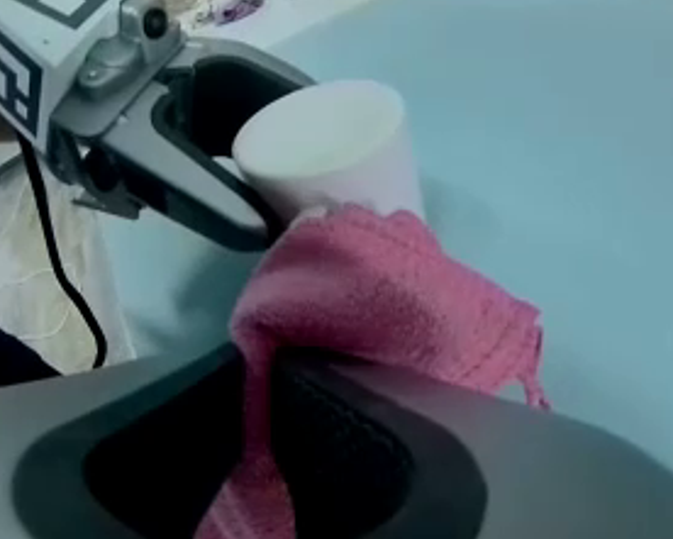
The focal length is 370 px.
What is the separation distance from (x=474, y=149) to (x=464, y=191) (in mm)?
44

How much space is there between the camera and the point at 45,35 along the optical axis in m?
0.10

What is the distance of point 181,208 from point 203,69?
8.7cm

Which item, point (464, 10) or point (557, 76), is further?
point (464, 10)

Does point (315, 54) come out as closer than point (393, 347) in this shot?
No

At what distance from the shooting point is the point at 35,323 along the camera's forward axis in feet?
3.95

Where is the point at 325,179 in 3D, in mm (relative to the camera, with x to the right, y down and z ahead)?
(-3, -32, 131)

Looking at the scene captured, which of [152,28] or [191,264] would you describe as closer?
[152,28]

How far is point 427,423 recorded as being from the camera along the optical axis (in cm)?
7.6

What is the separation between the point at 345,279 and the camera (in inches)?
3.95

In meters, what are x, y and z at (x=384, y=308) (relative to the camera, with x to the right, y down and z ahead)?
(0.012, 0.010, 0.099)

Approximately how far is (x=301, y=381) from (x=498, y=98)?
0.939ft

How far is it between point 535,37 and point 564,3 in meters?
0.13

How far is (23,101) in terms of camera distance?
0.12 m

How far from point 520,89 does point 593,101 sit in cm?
6.1

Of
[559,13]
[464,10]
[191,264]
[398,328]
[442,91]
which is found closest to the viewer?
[398,328]

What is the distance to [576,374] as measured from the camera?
0.15m

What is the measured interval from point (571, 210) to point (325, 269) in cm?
16.9

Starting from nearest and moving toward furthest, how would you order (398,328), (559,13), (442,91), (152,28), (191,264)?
(398,328), (152,28), (191,264), (442,91), (559,13)

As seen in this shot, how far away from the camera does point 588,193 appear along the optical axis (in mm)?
201

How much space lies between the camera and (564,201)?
0.670 feet

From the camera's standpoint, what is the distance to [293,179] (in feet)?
0.43

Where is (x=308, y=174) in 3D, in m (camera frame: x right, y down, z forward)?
(-0.010, -0.034, 0.130)
